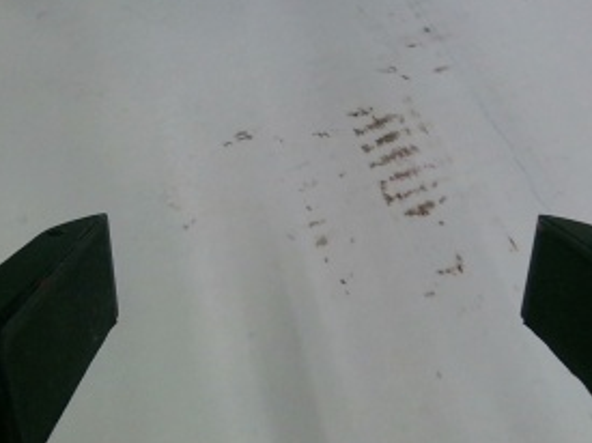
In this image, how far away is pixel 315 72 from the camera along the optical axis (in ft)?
0.91

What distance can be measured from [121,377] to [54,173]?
116mm

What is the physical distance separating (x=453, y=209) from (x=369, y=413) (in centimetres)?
10.9

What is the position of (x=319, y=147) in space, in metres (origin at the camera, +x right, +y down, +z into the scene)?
(0.013, -0.041, 0.257)

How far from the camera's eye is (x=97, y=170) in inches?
9.76

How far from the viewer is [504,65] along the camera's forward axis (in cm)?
28.3

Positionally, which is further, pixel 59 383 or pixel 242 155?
pixel 242 155

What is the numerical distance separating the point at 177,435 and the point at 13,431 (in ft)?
0.50

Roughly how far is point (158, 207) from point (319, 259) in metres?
0.09

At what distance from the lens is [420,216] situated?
0.24m

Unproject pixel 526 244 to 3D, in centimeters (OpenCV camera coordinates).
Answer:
(11.5, 1.1, 23.8)

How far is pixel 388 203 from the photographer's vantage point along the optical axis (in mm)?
245

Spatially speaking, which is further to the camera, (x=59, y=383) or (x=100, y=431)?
(x=100, y=431)

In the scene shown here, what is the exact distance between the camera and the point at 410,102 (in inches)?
10.64

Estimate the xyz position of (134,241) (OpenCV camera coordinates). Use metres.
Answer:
(-0.081, 0.010, 0.233)

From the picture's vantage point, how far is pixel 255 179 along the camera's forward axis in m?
0.25

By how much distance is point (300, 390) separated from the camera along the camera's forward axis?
0.21 meters

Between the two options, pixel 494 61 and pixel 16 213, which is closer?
pixel 16 213

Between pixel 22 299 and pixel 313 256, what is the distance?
17.4cm

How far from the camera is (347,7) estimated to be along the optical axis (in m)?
0.30

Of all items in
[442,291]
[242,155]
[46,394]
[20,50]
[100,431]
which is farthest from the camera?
[20,50]

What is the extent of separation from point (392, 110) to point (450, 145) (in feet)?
0.12

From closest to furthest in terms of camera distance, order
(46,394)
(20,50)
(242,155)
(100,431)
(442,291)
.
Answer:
(46,394) < (100,431) < (442,291) < (242,155) < (20,50)
